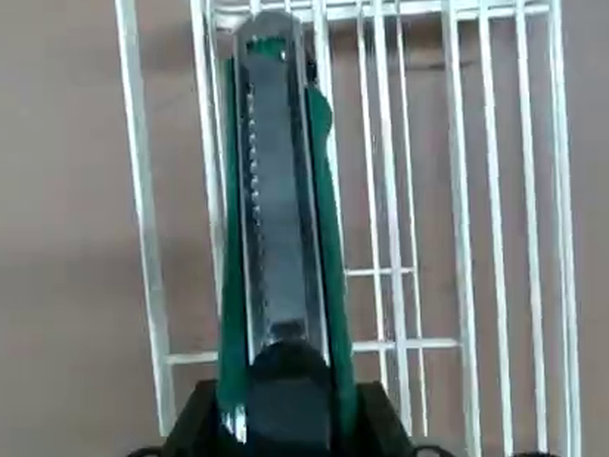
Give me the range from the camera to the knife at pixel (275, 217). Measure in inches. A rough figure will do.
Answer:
6 in.
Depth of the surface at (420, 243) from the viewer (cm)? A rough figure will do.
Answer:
32 cm.
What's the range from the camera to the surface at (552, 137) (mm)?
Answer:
313 mm.
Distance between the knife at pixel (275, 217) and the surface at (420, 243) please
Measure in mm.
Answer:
183 mm.
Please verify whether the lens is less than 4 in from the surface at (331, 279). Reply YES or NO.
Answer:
NO.
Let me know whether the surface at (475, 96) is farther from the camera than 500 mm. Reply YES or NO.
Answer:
NO.
